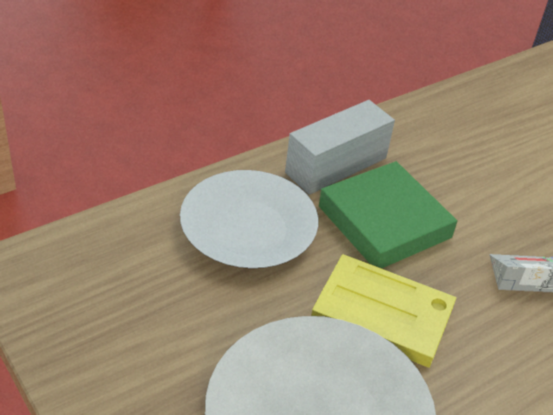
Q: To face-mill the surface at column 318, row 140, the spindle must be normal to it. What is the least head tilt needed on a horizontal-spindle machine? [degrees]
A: 90
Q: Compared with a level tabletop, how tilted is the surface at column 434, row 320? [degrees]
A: 0
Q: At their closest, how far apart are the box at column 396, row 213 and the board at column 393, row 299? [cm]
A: 0.8
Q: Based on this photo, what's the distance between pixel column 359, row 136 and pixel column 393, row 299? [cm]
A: 20.1
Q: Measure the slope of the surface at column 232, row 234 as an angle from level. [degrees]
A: 0
